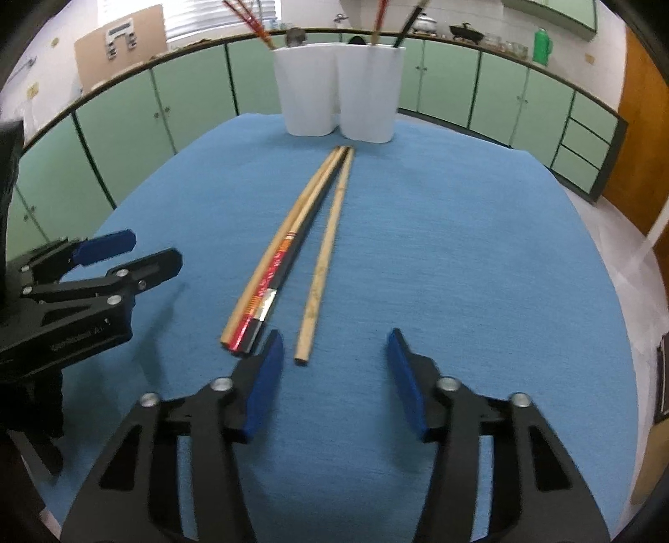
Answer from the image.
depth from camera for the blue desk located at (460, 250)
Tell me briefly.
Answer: The depth is 165 mm.
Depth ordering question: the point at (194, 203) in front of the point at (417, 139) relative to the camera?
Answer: yes
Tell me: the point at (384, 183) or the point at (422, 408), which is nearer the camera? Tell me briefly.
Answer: The point at (422, 408) is the nearer one.
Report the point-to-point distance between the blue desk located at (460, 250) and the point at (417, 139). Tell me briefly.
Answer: Around 204 mm.
